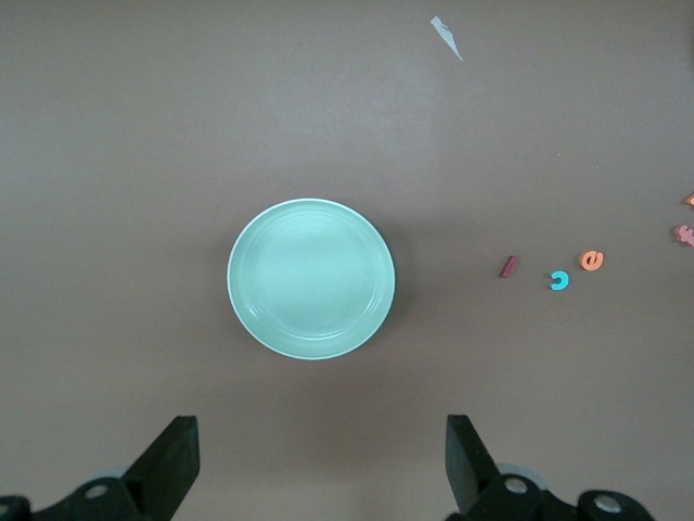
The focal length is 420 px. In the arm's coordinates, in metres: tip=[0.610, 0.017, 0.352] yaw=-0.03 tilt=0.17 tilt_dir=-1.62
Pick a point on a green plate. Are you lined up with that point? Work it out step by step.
Green plate: at (311, 271)
Going straight down, the gripper lands at: (342, 241)
Error right in the image ≈ -0.039 m
Error up in the image ≈ -0.037 m
Image right, in the arm's axes = (cos(yaw), sin(yaw)) = (cos(-0.03), sin(-0.03)) = (1.000, -0.030)
Image up, in the arm's axes = (-sin(yaw), cos(yaw)) = (0.030, 1.000)
Move = error right * image right + error up * image up = -0.039 * (1.000, -0.030) + (-0.037) * (0.030, 1.000) = (-0.040, -0.036) m
New position = tip + move = (0.610, 0.017) + (-0.040, -0.036) = (0.570, -0.019) m
Length of the move = sqrt((-0.040)^2 + (-0.036)^2) = 0.054 m
Lined up (within 0.02 m)? 0.054 >= 0.02, so no
